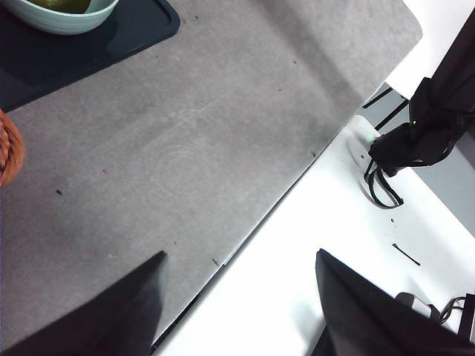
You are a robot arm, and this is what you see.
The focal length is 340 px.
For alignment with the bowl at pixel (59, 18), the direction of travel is left.
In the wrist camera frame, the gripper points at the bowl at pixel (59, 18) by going up.
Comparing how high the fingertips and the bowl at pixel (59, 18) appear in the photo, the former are lower.
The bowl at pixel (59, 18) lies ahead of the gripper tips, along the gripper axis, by 10 in.
